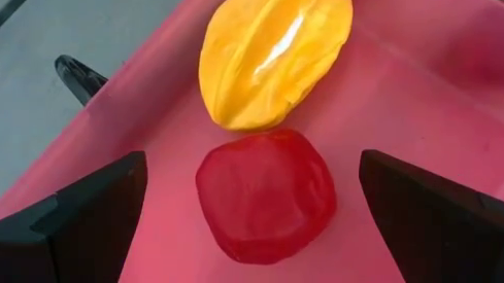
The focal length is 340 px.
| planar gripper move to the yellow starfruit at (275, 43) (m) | right 0.013, up 0.026 |
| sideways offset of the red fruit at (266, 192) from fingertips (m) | right 0.005 |
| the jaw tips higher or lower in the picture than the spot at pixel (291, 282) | higher |
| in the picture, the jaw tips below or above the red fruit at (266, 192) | above |
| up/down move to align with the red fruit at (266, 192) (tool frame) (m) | down 0.028 |
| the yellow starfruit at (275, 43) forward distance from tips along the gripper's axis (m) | 0.067 |
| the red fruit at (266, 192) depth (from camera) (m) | 0.138 |
